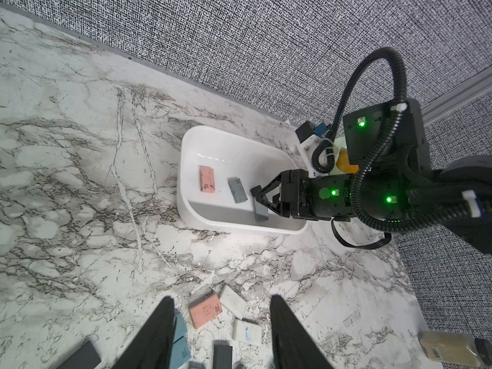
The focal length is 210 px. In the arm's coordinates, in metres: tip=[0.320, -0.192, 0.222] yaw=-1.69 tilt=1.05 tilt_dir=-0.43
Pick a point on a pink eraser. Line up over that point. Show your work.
Pink eraser: at (203, 311)
Where the gripper would land: (141, 308)
Offset right in the image ≈ 0.079 m
Offset up in the image ≈ -0.005 m
Image right, in the arm's axes = (cos(yaw), sin(yaw)) = (cos(-1.69), sin(-1.69)) = (-0.119, -0.993)
Image up, in the arm's axes = (-sin(yaw), cos(yaw)) = (0.993, -0.119)
Move = offset right × image right + offset up × image up = 0.079 × (-0.119, -0.993) + (-0.005) × (0.993, -0.119) = (-0.014, -0.078) m
Goal = tip + move = (0.320, -0.192) + (-0.014, -0.078) = (0.306, -0.270) m
Length of the move = √((-0.014)² + (-0.078)²) = 0.079 m
Lined up before moving (within 0.02 m)? 0.079 ≥ 0.02, so no
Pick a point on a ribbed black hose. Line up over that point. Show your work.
Ribbed black hose: at (395, 227)
Where the gripper would land: (141, 308)
Offset right in the image ≈ 0.176 m
Offset up in the image ≈ 0.058 m
Image right, in the arm's axes = (cos(yaw), sin(yaw)) = (cos(-1.69), sin(-1.69)) = (-0.119, -0.993)
Image up, in the arm's axes = (-sin(yaw), cos(yaw)) = (0.993, -0.119)
Move = offset right × image right + offset up × image up = 0.176 × (-0.119, -0.993) + 0.058 × (0.993, -0.119) = (0.037, -0.182) m
Goal = tip + move = (0.320, -0.192) + (0.037, -0.182) = (0.357, -0.374) m
Length of the move = √(0.037² + (-0.182)²) = 0.186 m
Lined up before moving (within 0.02 m)? 0.186 ≥ 0.02, so no
